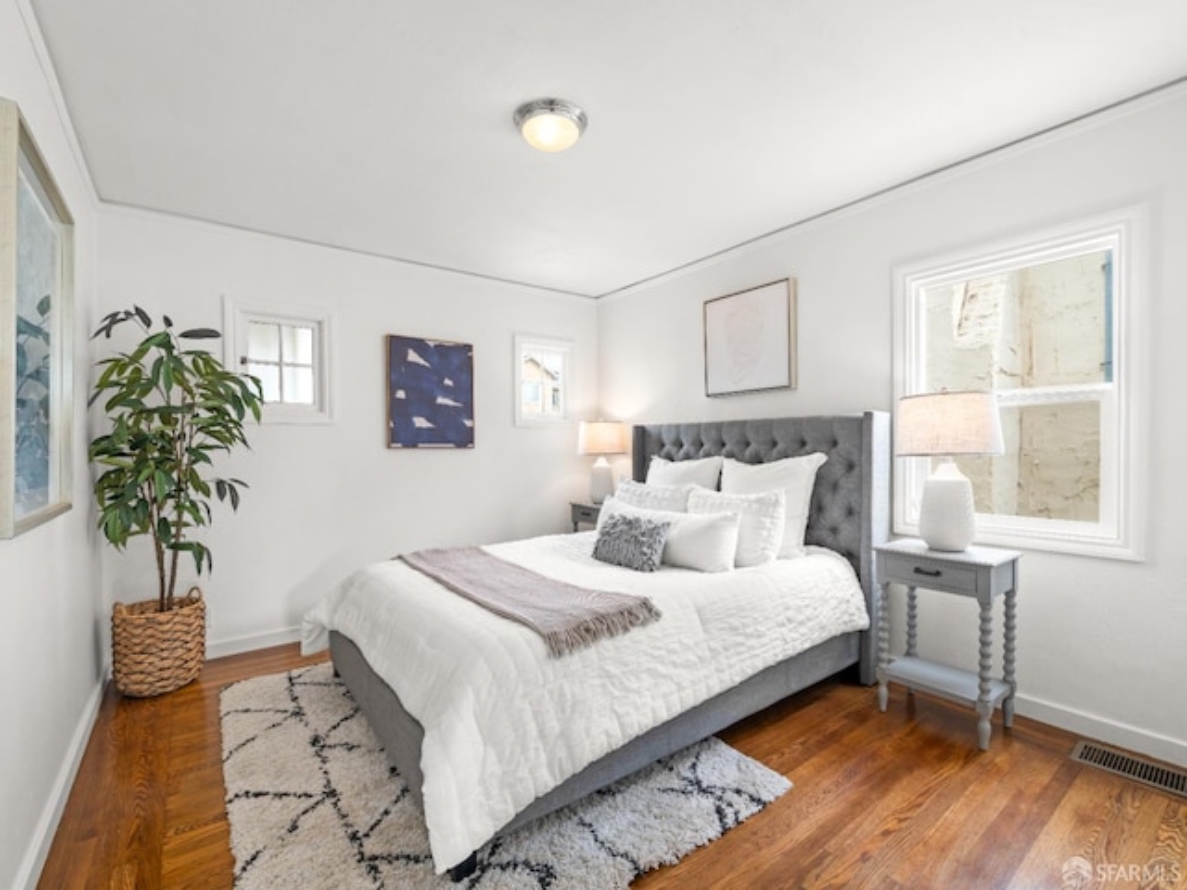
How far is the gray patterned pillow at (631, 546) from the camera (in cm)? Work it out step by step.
Edges: (597, 533), (665, 548)
Real span ≈ 33.9 cm
Span in the image = √((665 - 597)² + (548 - 533)²) = 70 px
Focal length ≈ 580 px
Distance from the camera = focal length × real span / span in the image = 580 × 33.9 / 70 = 280.9 cm
